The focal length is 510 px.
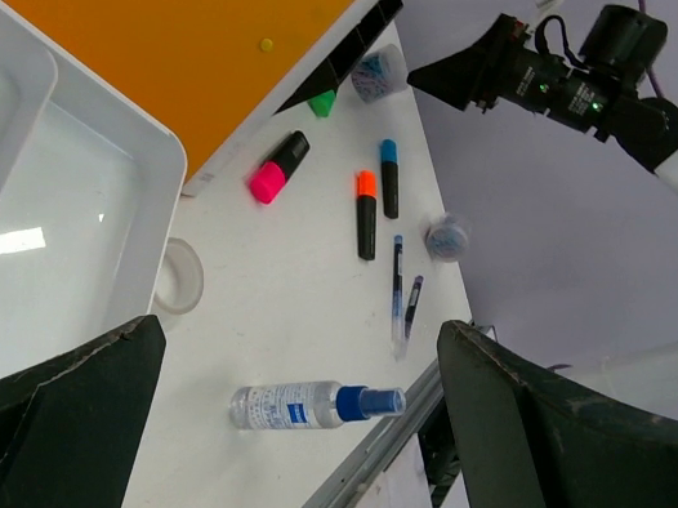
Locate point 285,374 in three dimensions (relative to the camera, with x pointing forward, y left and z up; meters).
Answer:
(0.426, 0.046, -0.103)

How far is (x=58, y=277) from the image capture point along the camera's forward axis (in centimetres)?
27.3

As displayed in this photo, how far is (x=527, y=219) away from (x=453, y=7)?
37.2 centimetres

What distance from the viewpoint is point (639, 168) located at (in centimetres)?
77.7

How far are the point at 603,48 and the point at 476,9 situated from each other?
36.7cm

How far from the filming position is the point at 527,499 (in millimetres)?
85

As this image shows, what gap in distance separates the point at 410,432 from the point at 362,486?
0.12 m

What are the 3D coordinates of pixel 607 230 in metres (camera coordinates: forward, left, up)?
(0.812, -0.422, 0.037)

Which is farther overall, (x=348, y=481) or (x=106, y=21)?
(x=348, y=481)

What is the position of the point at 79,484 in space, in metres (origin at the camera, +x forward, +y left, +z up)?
(0.097, 0.052, -0.046)

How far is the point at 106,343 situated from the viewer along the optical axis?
0.12 m

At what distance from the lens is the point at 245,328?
0.40m

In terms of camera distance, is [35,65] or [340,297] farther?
[340,297]

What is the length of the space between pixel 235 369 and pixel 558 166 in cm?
66.0

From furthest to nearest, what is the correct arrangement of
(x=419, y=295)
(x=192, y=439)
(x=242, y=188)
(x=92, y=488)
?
(x=419, y=295) → (x=242, y=188) → (x=192, y=439) → (x=92, y=488)

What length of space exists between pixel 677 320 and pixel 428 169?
0.44m

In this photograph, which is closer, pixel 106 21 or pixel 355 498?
pixel 106 21

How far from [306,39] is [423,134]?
536mm

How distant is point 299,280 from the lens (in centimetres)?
47.2

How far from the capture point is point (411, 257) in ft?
2.30

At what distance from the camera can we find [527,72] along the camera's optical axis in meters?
0.55

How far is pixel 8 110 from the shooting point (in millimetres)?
266

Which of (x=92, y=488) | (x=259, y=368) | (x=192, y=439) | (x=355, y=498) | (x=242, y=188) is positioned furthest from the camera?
(x=355, y=498)
